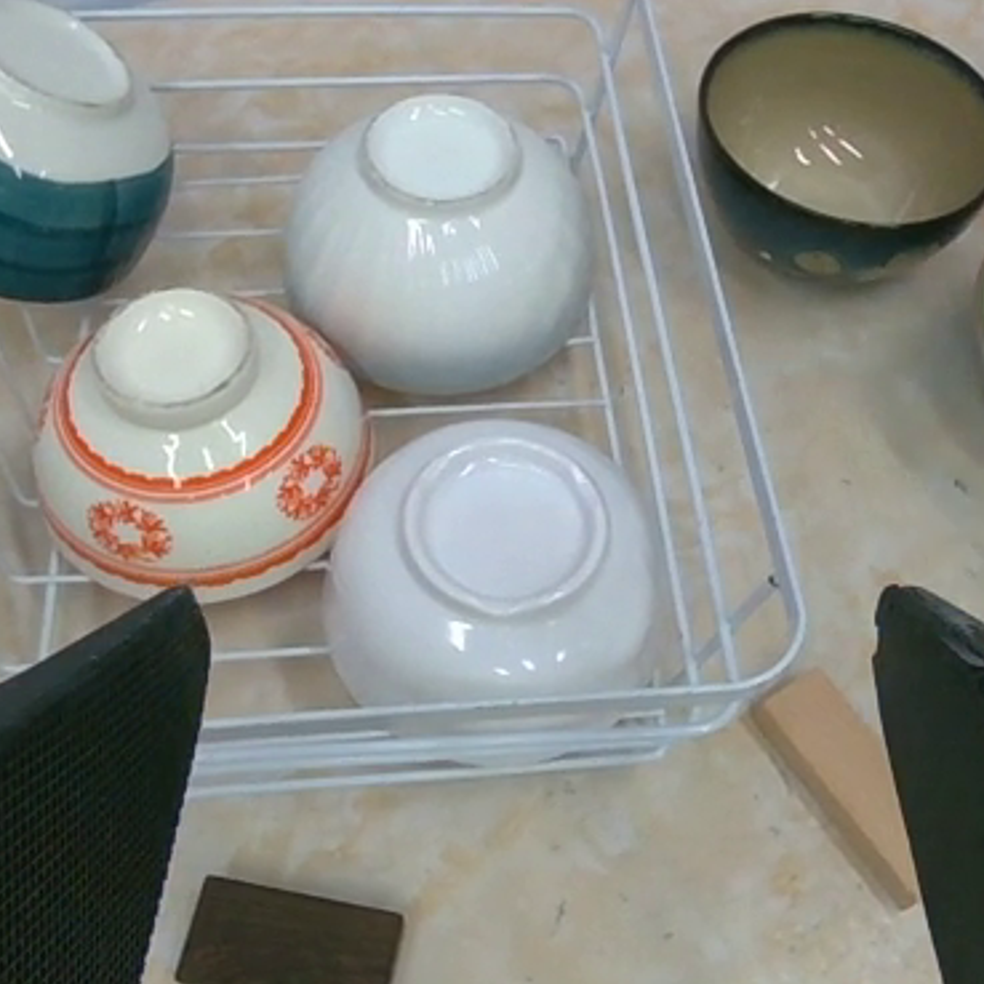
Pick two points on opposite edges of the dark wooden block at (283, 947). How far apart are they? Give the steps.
Real size ≈ 6.0 cm
Edge pixels: (190, 928), (393, 971)
Size in pixels = √((393 - 190)² + (971 - 928)²) = 208 px
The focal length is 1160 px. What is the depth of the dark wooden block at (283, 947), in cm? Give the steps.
Depth = focal length × real size / size in pixels = 1160 × 6.0 / 208 = 33.5 cm
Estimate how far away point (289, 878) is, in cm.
35.2
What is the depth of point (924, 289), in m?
0.494
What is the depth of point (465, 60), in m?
0.559
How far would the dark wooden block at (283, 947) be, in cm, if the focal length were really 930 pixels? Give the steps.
Depth = focal length × real size / size in pixels = 930 × 6.0 / 208 = 26.8 cm
